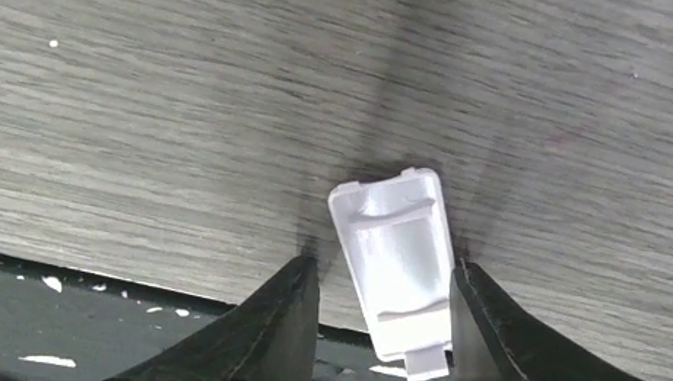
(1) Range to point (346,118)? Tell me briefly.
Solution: The distance between the lens and point (346,118) is 128 millimetres.
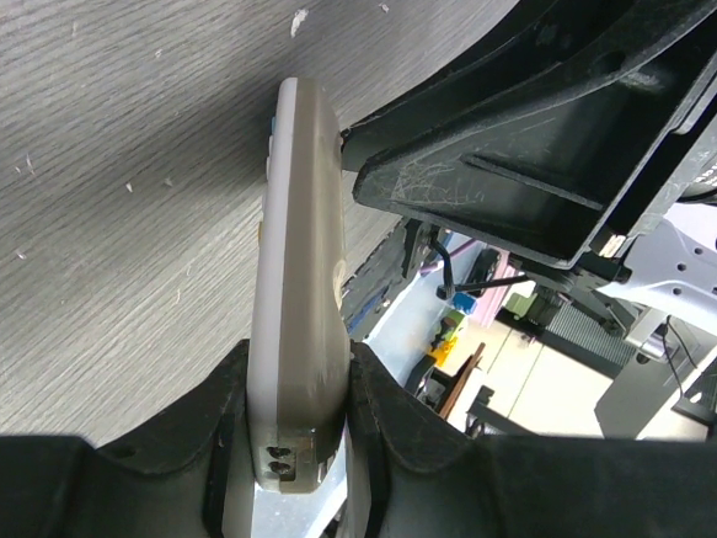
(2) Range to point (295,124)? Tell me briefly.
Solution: The distance between the lens and point (295,124) is 159 millimetres.
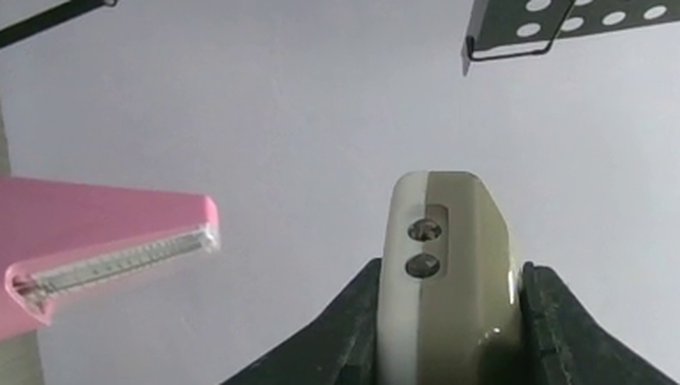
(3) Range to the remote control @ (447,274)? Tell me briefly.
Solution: The distance between the lens and the remote control @ (447,274) is 110 millimetres.
